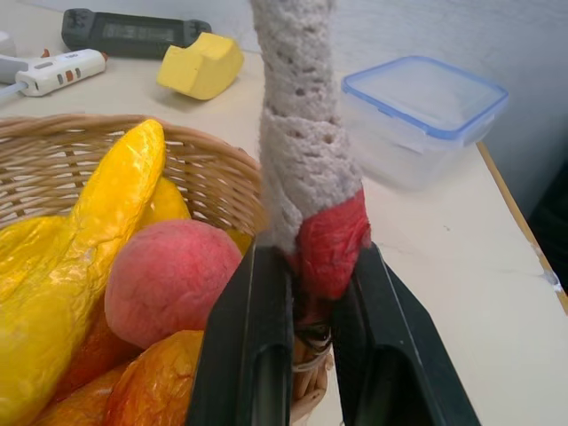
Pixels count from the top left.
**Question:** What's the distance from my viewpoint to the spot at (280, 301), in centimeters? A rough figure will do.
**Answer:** Roughly 6 centimeters.

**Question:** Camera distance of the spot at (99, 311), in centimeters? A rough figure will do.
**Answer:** Depth: 15 centimeters.

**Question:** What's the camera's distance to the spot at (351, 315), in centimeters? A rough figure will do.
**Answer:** Estimated at 6 centimeters.

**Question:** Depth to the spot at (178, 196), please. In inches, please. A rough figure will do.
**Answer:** The spot at (178, 196) sits about 7 inches away.

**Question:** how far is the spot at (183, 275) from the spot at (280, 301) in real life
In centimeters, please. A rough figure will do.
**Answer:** It comes to 7 centimeters.

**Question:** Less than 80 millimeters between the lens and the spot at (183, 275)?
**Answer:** no

